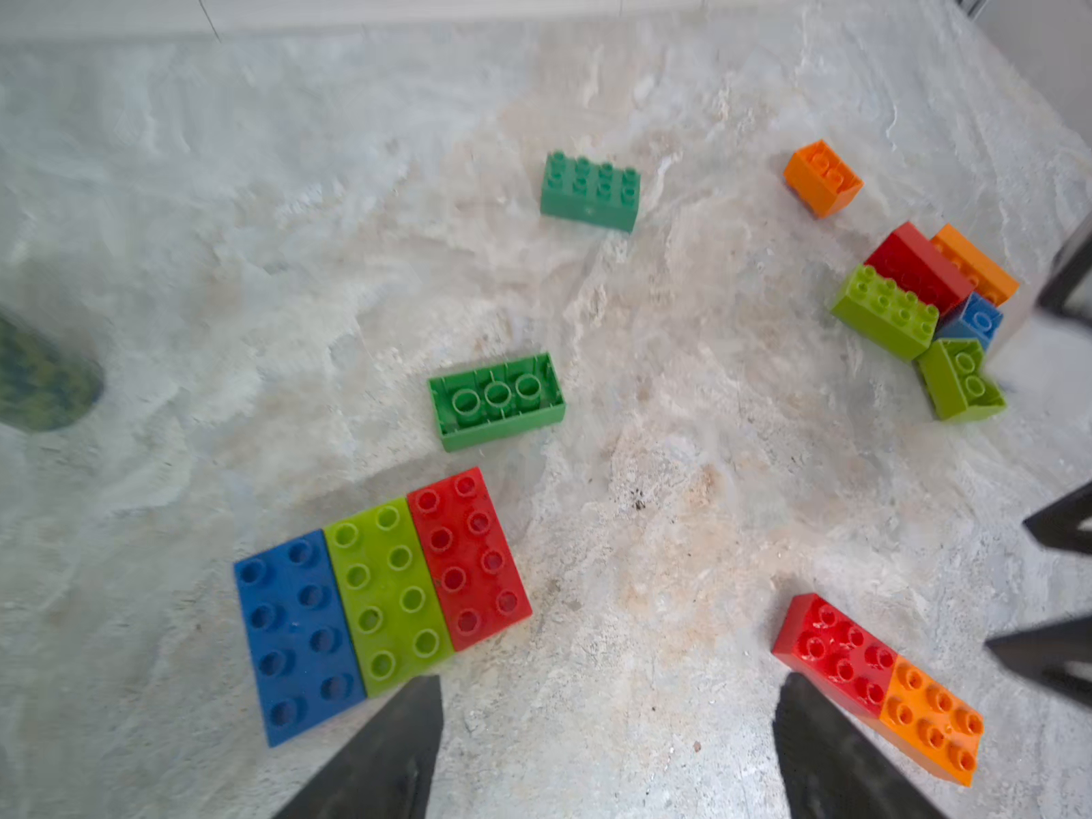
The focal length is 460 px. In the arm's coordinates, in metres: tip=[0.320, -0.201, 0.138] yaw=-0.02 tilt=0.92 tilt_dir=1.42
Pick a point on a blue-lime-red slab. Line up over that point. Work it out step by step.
Blue-lime-red slab: at (383, 602)
Going straight down, the gripper lands at: (561, 673)
Error right in the image ≈ -0.070 m
Error up in the image ≈ 0.024 m
Image right, in the arm's axes = (cos(yaw), sin(yaw)) = (cos(-0.02), sin(-0.02)) = (1.000, -0.020)
Image up, in the arm's axes = (-sin(yaw), cos(yaw)) = (0.020, 1.000)
Move = error right × image right + error up × image up = -0.070 × (1.000, -0.020) + 0.024 × (0.020, 1.000) = (-0.070, 0.025) m
Target = tip + move = (0.320, -0.201) + (-0.070, 0.025) = (0.250, -0.176) m
Distance to move = √((-0.070)² + 0.025²) = 0.074 m
Lined up to begin with (within 0.02 m)? 0.074 ≥ 0.02, so no
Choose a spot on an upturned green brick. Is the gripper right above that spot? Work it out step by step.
Upturned green brick: at (497, 400)
Going straight down, the gripper lands at: (561, 673)
Error right in the image ≈ -0.040 m
Error up in the image ≈ 0.120 m
Image right, in the arm's axes = (cos(yaw), sin(yaw)) = (cos(-0.02), sin(-0.02)) = (1.000, -0.020)
Image up, in the arm's axes = (-sin(yaw), cos(yaw)) = (0.020, 1.000)
Move = error right × image right + error up × image up = -0.040 × (1.000, -0.020) + 0.120 × (0.020, 1.000) = (-0.038, 0.121) m
Target = tip + move = (0.320, -0.201) + (-0.038, 0.121) = (0.282, -0.080) m
Distance to move = √((-0.038)² + 0.121²) = 0.127 m
Lined up (within 0.02 m)? 0.127 ≥ 0.02, so no
